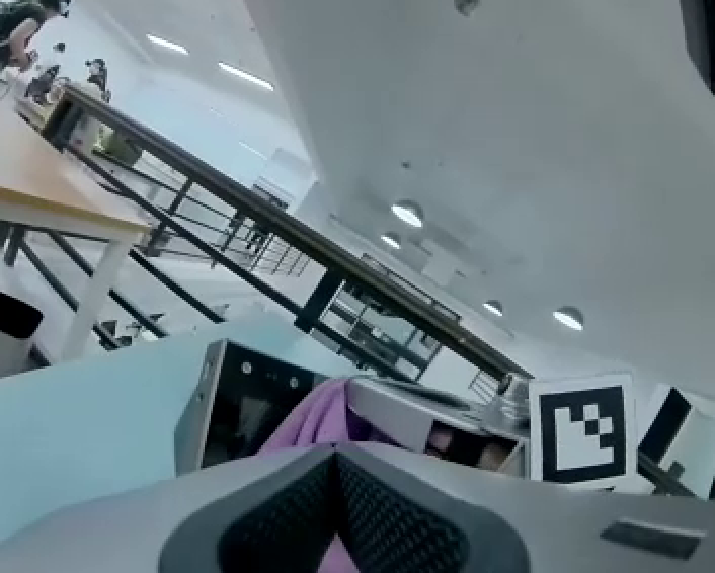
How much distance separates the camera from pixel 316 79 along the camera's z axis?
2750 millimetres

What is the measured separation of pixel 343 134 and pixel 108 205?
4.08 metres

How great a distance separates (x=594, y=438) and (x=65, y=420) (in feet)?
1.14

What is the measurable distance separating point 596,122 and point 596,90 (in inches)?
14.69

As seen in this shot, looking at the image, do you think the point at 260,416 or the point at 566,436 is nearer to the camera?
the point at 566,436

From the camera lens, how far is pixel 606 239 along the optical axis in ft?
11.73

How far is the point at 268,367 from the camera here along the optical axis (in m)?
0.23

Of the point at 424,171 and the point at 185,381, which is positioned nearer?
the point at 185,381

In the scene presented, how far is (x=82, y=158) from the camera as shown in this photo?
96.2cm

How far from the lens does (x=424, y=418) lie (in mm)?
187

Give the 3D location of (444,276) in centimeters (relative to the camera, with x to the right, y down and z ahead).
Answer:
(215.2, -24.8, 742.8)

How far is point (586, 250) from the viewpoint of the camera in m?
4.02

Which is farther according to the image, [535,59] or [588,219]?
[588,219]

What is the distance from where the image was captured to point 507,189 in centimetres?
401.4

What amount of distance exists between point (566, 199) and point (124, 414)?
4.57 metres

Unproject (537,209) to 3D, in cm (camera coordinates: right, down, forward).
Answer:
(259.3, -109.8, 400.6)

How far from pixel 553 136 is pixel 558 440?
12.360 ft

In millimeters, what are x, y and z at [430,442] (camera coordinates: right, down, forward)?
(48, 100, 182)

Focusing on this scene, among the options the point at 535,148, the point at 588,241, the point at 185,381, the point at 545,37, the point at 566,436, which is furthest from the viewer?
the point at 588,241

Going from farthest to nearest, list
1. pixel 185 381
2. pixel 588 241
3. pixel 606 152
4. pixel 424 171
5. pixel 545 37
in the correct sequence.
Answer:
pixel 424 171
pixel 588 241
pixel 606 152
pixel 545 37
pixel 185 381

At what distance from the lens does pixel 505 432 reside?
0.17 m

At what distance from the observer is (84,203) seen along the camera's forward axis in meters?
0.59

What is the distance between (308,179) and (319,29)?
11.373 ft
